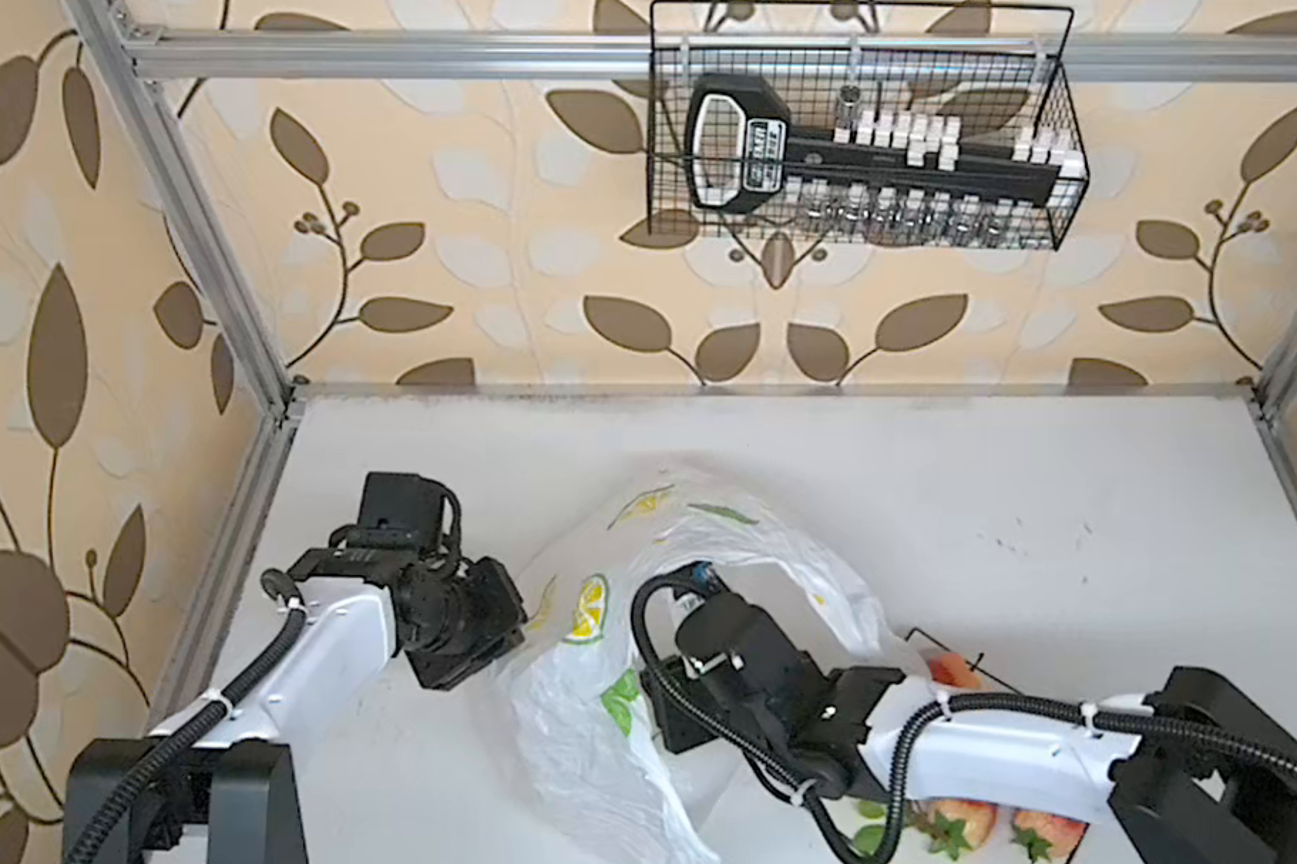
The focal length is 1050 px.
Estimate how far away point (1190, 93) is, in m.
0.976
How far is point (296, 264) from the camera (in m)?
1.134
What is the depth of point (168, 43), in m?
0.940
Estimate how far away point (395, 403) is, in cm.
123.2
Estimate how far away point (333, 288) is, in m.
1.160
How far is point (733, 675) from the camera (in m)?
0.696
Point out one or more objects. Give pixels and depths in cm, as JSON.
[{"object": "black handled tool in basket", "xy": [743, 153], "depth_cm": 86.2}]
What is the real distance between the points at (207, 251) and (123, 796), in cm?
82.4
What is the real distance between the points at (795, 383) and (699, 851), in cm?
67.3
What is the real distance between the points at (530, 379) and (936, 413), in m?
0.481
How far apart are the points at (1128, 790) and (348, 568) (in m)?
0.467
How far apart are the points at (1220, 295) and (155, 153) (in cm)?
111.2
